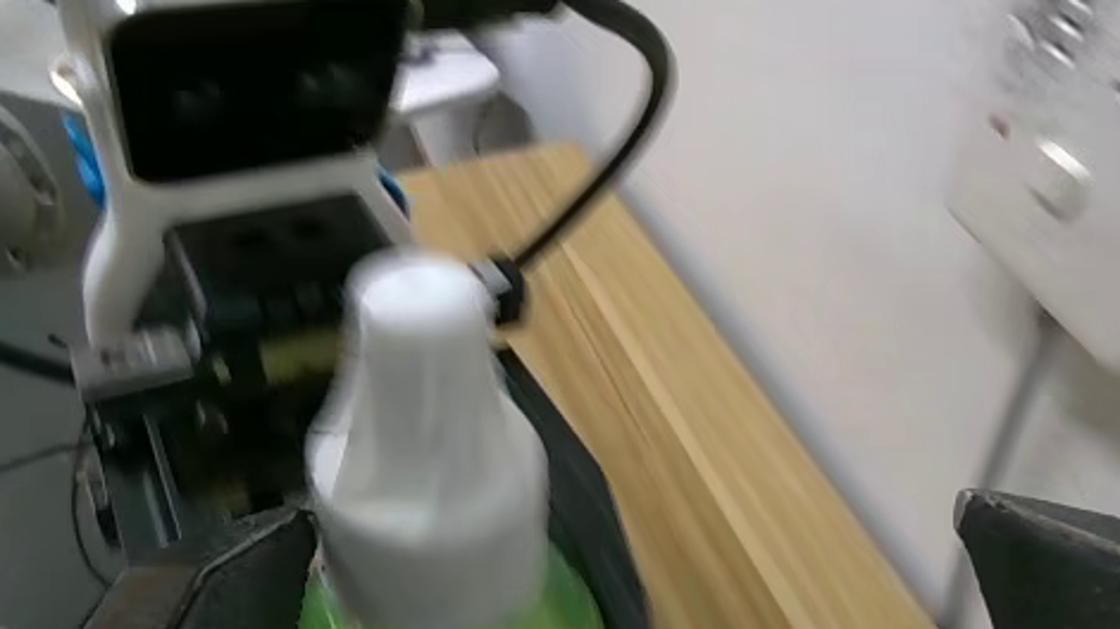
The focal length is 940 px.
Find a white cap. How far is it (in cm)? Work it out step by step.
Position in the image: (427, 468)
Opposite edges: (309, 463), (536, 438)
Span in pixels = √((536 - 309)² + (463 - 438)²) = 228 px
True span ≈ 2.6 cm
Depth = focal length · true span / span in pixels = 940 · 2.6 / 228 = 10.7 cm
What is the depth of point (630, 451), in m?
0.452
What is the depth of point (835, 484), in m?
0.434
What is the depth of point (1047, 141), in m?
0.222
